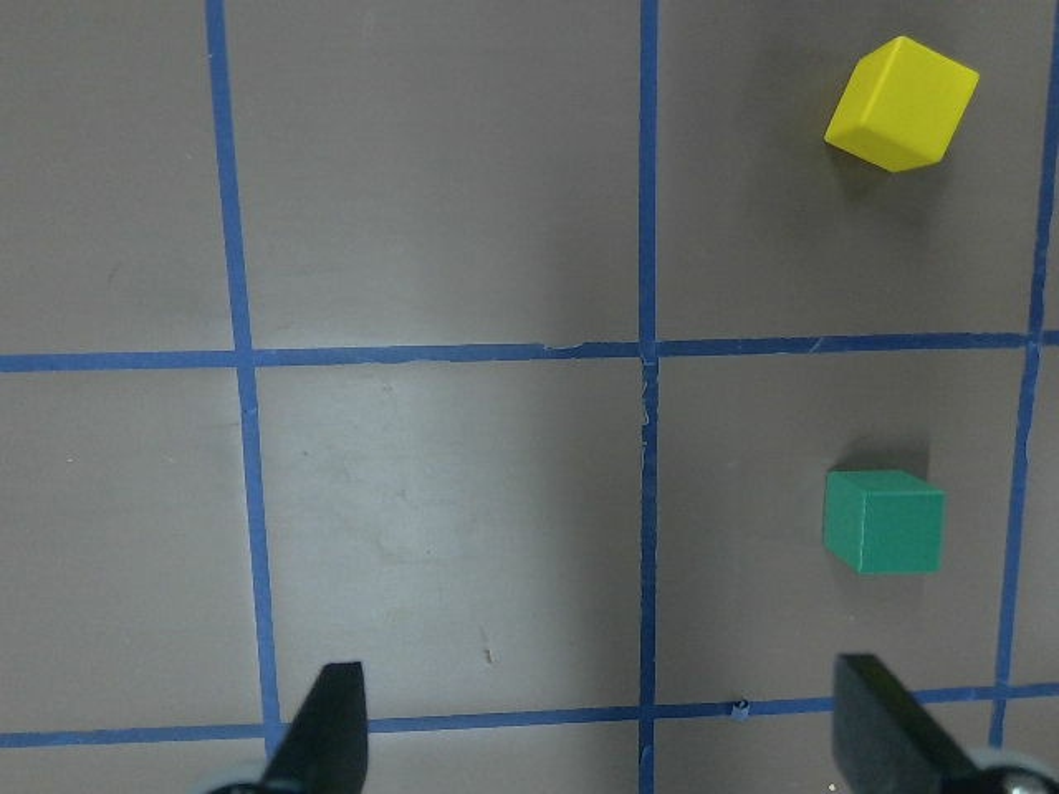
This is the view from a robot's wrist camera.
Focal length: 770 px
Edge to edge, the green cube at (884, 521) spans 6.8 centimeters.
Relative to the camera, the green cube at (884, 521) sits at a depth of 43.9 centimeters.
